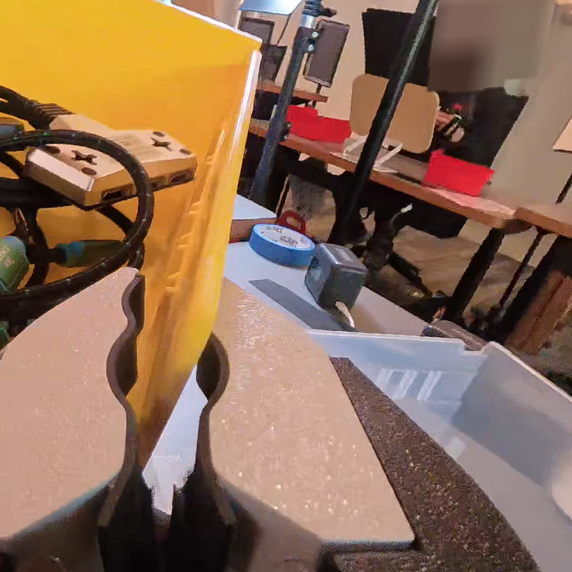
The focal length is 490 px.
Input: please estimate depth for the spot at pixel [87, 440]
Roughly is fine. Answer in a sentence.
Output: The spot at pixel [87, 440] lies at roughly 7 centimetres from the camera.
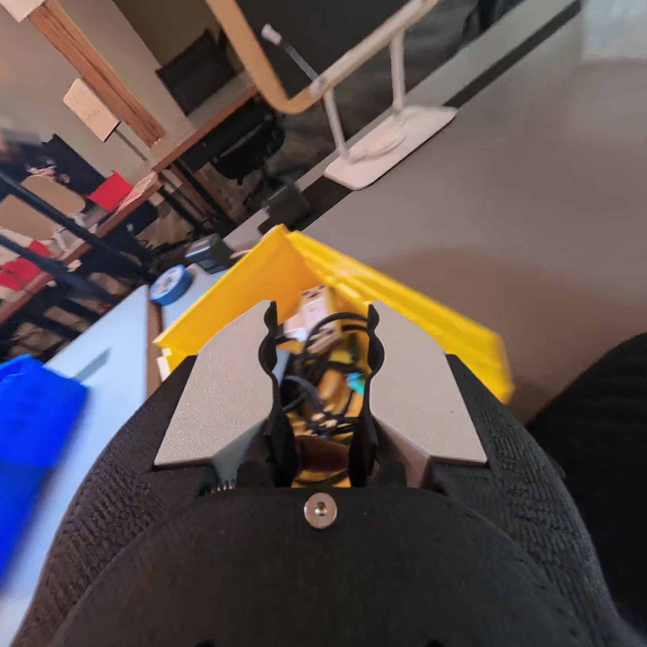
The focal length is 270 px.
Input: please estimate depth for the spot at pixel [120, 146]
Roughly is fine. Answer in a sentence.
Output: The spot at pixel [120, 146] lies at roughly 453 centimetres from the camera.
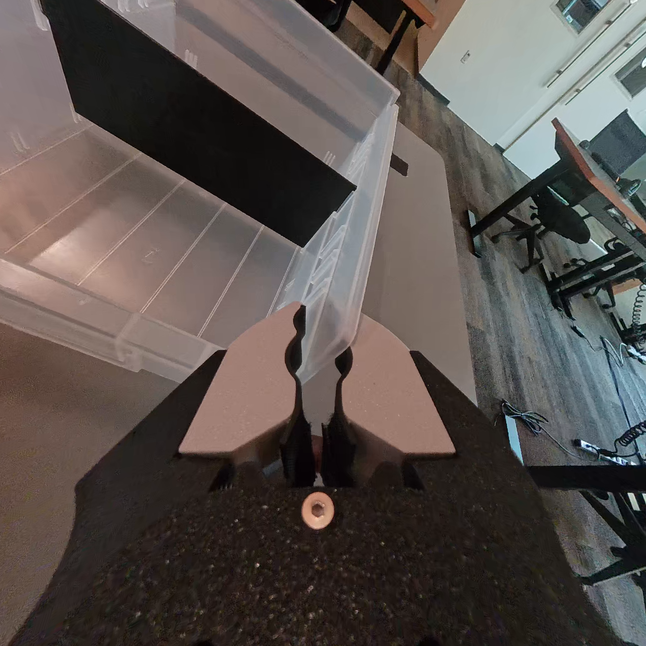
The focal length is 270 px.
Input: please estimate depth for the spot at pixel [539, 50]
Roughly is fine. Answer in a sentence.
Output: The spot at pixel [539, 50] lies at roughly 314 centimetres from the camera.
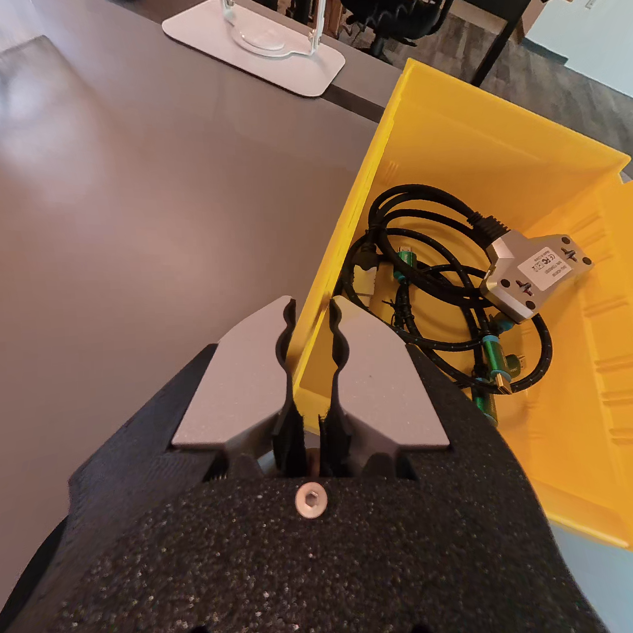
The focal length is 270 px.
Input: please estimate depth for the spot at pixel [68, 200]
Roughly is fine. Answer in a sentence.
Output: The spot at pixel [68, 200] lies at roughly 21 centimetres from the camera.
